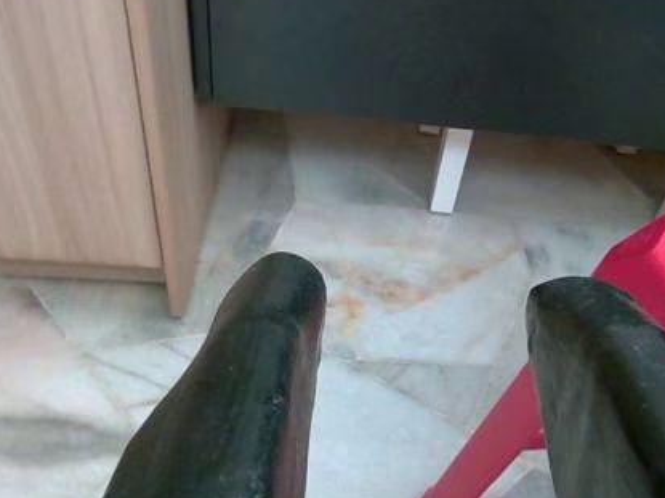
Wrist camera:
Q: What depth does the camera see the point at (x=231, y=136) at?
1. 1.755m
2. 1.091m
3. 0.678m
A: 2
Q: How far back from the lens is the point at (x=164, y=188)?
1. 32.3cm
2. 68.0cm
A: 2
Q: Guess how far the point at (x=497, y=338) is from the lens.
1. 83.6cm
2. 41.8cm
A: 1
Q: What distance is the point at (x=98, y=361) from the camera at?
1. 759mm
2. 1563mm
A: 1
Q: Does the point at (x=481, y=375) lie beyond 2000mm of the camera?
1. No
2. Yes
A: 1
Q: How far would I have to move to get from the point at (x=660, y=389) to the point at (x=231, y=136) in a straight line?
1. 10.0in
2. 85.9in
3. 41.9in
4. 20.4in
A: 3
